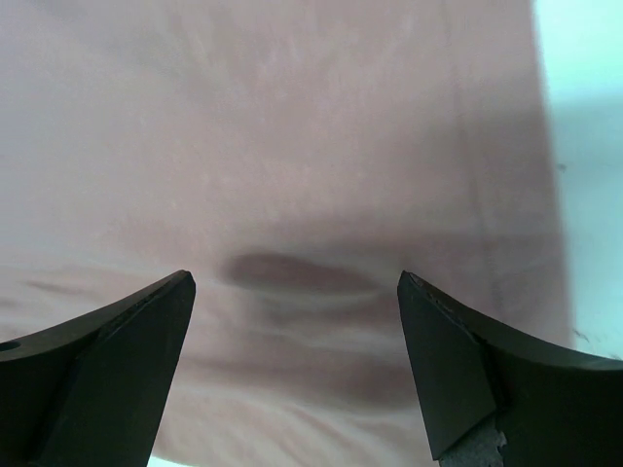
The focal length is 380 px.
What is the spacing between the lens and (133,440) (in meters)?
0.101

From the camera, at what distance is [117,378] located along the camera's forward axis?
9.2 cm

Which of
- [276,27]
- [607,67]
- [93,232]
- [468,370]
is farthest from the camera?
[93,232]

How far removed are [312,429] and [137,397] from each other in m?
0.130

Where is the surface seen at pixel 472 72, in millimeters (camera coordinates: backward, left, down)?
(-127, -54, -56)

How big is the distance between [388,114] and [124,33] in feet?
0.371

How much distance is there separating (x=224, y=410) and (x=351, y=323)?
102 millimetres

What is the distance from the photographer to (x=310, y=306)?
17.8 cm

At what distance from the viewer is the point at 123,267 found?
0.201 metres

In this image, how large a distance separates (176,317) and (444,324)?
0.087 meters

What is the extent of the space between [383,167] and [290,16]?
0.211ft

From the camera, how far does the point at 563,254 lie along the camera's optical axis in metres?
0.140

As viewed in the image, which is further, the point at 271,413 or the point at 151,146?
the point at 271,413

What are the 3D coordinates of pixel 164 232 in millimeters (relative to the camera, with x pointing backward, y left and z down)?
(-185, 72, -4)

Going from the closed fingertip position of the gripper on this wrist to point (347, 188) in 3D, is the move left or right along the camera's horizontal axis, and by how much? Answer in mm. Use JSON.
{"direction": "right", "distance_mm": 20}

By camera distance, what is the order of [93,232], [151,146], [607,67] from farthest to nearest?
[93,232], [151,146], [607,67]

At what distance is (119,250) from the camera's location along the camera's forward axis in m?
0.198

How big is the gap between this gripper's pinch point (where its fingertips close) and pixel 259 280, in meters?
0.036

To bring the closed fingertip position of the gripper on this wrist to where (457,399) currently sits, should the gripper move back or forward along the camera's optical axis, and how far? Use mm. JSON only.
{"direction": "back", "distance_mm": 58}

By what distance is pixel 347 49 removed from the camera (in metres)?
0.135

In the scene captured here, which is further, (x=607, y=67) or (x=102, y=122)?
(x=102, y=122)

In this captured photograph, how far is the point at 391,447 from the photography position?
196 millimetres

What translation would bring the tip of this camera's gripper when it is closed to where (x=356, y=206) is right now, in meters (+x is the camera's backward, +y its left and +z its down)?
(-0.006, -0.025, -0.030)

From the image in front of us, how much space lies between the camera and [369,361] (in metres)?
0.180

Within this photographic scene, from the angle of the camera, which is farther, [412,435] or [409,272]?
[412,435]

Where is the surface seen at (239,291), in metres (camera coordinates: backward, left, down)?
(-0.186, 0.035, 0.025)
